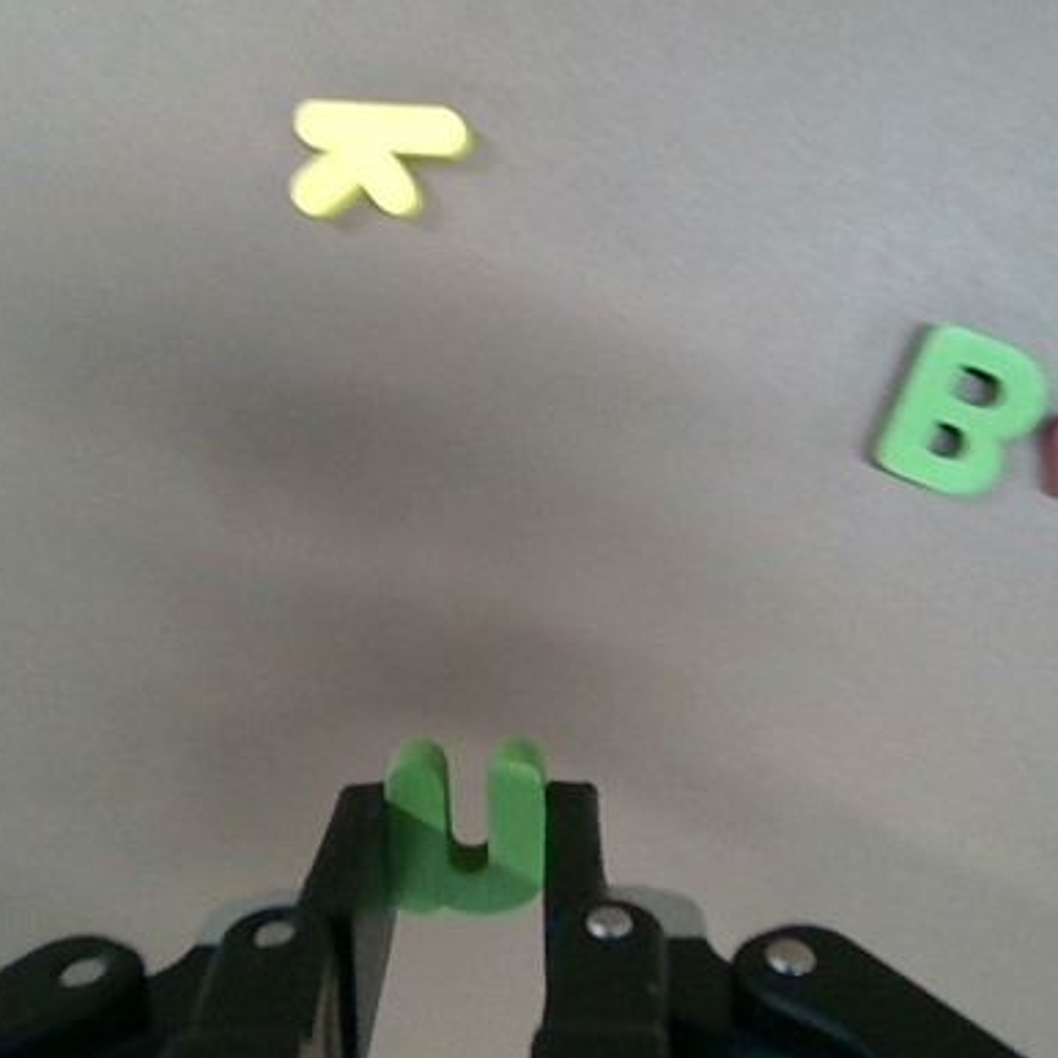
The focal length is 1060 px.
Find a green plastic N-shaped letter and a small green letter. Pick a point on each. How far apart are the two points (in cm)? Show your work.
Green plastic N-shaped letter: at (437, 872), depth ≈ 15.0 cm
Small green letter: at (966, 464), depth ≈ 20.6 cm
Offset across the image ≈ 11.3 cm
Depth offset = 20.6 − 15.0 = 5.6 cm
Distance = √(offset across the image² + depth offset²) = √(11.3² + 5.6²) = 12.6 cm
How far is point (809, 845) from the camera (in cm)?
22.7
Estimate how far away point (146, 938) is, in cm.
25.0
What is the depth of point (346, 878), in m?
0.130
